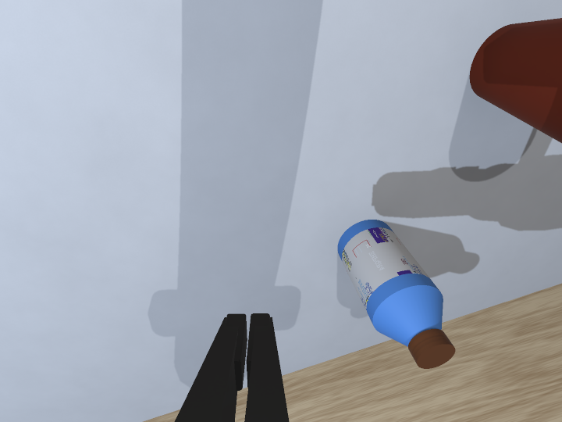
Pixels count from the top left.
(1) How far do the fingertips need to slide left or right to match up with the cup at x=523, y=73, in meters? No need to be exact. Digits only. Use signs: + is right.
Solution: 0.18
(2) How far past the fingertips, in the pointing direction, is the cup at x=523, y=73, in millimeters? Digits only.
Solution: 129
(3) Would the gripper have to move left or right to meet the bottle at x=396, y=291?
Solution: right
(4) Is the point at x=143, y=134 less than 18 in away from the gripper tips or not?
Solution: Yes
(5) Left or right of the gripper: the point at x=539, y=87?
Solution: right
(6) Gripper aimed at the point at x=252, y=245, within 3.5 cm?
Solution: No
